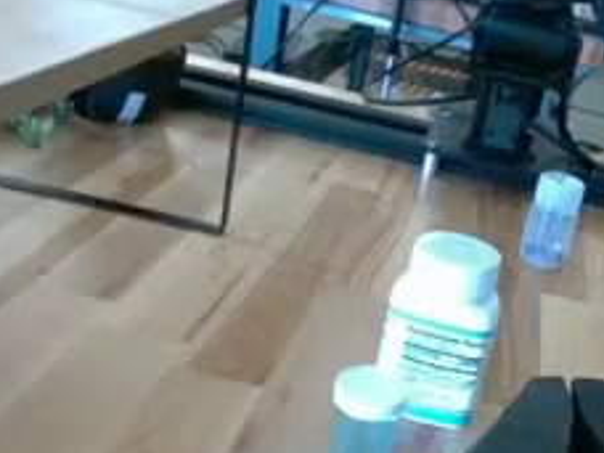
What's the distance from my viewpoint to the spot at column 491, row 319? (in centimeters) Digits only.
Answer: 37.4
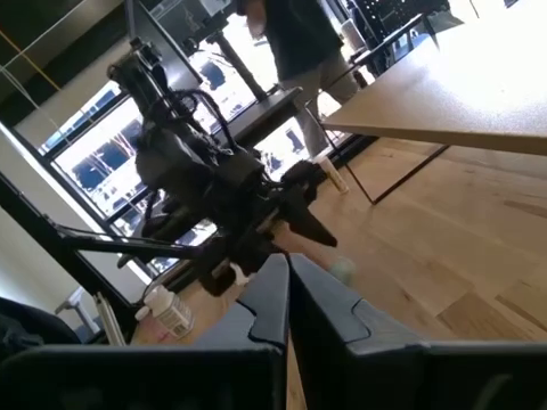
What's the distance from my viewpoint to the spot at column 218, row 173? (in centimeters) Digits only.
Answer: 40.4
